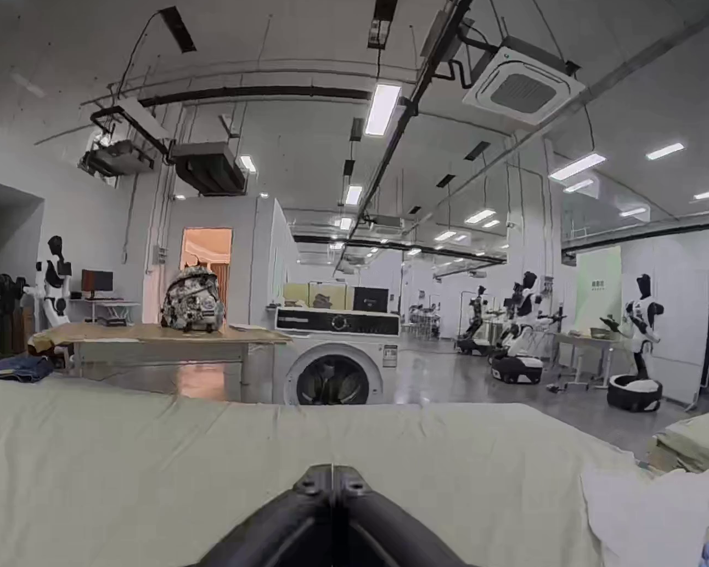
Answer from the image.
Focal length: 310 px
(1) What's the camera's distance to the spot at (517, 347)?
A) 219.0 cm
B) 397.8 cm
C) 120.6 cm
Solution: B)
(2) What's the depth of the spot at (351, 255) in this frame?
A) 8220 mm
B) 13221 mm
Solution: A)
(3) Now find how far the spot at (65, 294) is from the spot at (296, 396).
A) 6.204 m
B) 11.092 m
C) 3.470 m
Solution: C)
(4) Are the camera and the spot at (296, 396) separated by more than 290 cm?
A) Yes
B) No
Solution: B)
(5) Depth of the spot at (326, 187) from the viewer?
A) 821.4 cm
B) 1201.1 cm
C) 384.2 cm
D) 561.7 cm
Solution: A)
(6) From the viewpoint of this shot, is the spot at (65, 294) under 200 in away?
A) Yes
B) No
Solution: A)
